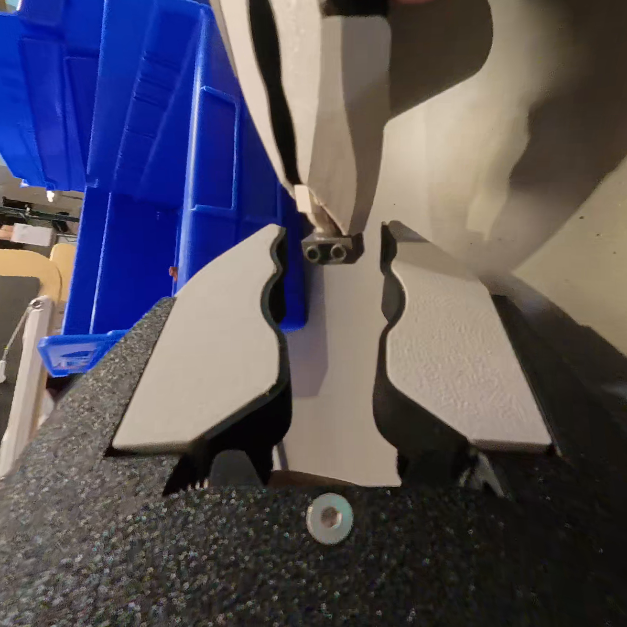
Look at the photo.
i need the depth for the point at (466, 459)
Estimated at 0.066 m.

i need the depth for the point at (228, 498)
Estimated at 0.057 m.

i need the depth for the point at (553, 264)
Estimated at 0.110 m.

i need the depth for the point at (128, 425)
Estimated at 0.071 m.

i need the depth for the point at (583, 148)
Estimated at 0.102 m.

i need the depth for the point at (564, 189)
Estimated at 0.107 m.

